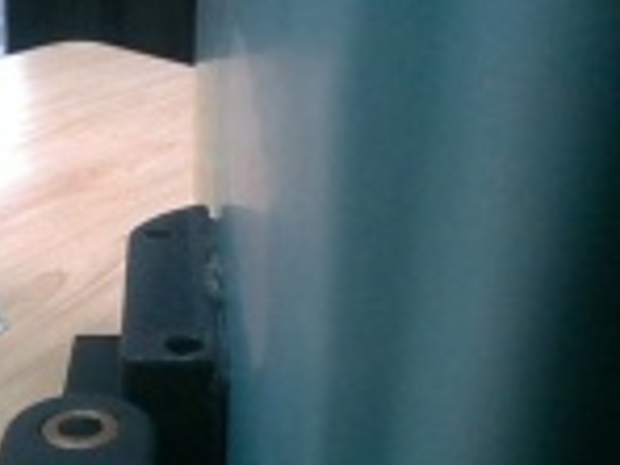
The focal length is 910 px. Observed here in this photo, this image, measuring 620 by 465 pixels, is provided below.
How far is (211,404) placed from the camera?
0.310 ft

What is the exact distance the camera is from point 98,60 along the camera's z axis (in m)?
0.620

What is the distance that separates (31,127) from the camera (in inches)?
19.31

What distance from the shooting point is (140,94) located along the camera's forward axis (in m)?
0.559

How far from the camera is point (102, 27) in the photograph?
154.8 cm
